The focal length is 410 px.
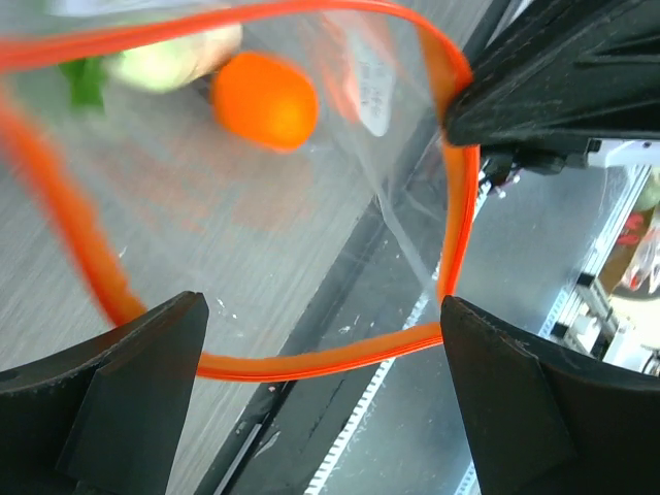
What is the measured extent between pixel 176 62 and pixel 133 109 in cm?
8.5

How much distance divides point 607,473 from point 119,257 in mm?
322

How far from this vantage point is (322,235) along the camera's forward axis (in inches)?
16.36

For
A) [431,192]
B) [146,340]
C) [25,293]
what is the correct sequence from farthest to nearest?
[431,192], [25,293], [146,340]

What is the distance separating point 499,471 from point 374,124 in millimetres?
371

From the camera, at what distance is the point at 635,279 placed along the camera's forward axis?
1094 millimetres

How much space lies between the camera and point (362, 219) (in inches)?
17.44

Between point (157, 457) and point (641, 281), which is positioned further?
point (641, 281)

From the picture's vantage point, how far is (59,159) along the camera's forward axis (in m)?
0.273

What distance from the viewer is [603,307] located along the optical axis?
782 millimetres

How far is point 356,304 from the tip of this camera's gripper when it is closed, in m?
0.322

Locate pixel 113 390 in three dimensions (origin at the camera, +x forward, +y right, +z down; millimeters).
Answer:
(84, -46, 29)

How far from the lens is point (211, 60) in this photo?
258 millimetres

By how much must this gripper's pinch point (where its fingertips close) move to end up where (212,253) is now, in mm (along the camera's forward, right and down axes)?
(202, -99, -15)

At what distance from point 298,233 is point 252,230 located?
0.050 meters

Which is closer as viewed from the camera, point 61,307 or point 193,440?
point 61,307

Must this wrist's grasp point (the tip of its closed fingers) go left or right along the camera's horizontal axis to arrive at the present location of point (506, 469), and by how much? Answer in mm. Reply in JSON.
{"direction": "right", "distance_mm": 45}

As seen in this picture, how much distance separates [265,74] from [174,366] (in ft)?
0.716

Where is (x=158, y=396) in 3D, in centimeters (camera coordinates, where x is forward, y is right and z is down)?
(10.6, -4.6, 3.9)

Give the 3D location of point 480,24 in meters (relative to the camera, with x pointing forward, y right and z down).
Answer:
(0.478, 0.178, -0.269)

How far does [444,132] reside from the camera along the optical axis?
0.114 m

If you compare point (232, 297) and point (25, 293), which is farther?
point (232, 297)

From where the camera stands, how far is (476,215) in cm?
55.6

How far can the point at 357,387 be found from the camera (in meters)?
0.498

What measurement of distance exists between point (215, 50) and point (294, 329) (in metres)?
0.274

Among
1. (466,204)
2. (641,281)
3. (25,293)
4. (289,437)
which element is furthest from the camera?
(641,281)

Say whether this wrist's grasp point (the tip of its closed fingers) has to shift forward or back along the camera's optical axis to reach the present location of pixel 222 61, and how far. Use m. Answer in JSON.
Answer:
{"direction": "forward", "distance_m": 0.121}
